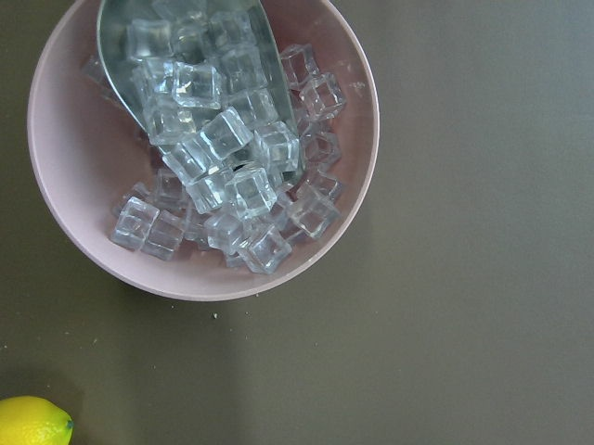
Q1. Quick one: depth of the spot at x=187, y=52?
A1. 25.9 cm

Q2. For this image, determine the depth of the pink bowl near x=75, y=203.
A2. 26.4 cm

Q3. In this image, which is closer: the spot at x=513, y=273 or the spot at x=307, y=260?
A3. the spot at x=307, y=260

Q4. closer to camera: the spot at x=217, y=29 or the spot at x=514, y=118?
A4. the spot at x=217, y=29

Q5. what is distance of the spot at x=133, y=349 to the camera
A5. 34.7 cm

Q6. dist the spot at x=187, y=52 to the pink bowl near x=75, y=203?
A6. 11.5 cm

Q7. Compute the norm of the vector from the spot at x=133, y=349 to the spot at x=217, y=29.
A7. 25.2 cm

